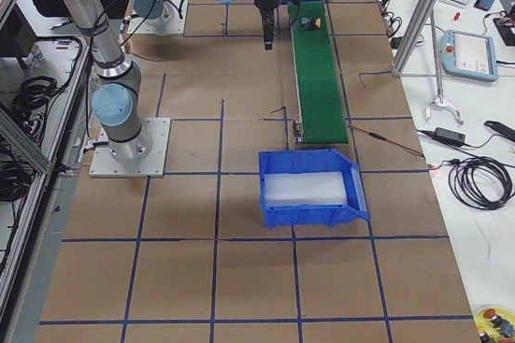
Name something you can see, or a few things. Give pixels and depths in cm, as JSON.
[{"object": "reacher grabber tool", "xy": [439, 101], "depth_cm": 142.5}, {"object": "red black wire pair", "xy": [375, 135], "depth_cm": 125.4}, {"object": "coiled black cable", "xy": [483, 183], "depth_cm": 123.8}, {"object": "black power adapter", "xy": [455, 137], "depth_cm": 131.5}, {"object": "teach pendant tablet", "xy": [470, 55], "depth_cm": 153.3}]
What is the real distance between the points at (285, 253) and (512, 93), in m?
1.23
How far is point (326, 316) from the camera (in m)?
0.95
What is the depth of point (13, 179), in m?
1.98
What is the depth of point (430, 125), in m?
1.37
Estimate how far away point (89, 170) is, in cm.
118.3
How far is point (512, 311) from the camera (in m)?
1.02
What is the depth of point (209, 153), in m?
1.23
